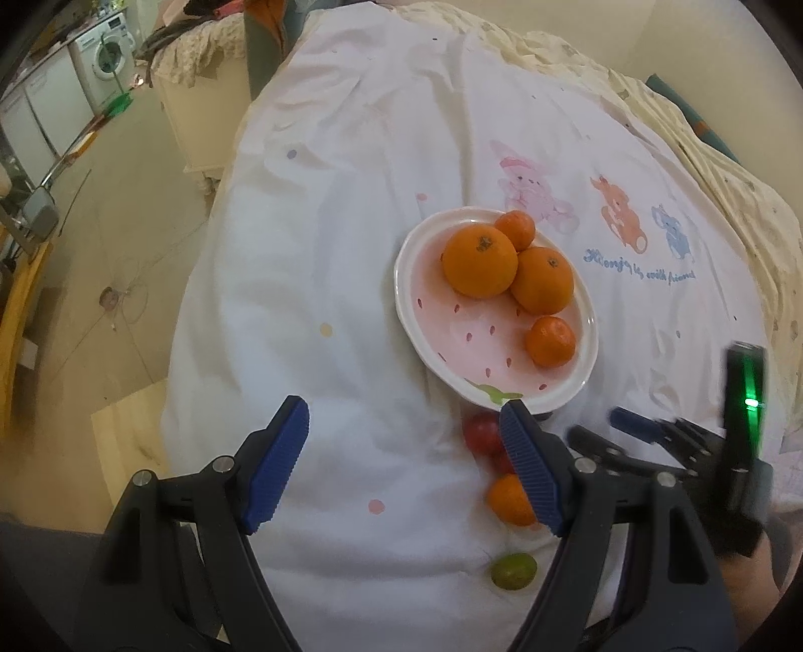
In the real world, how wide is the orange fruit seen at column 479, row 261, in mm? 62
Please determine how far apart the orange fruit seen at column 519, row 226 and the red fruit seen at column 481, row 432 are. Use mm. 178
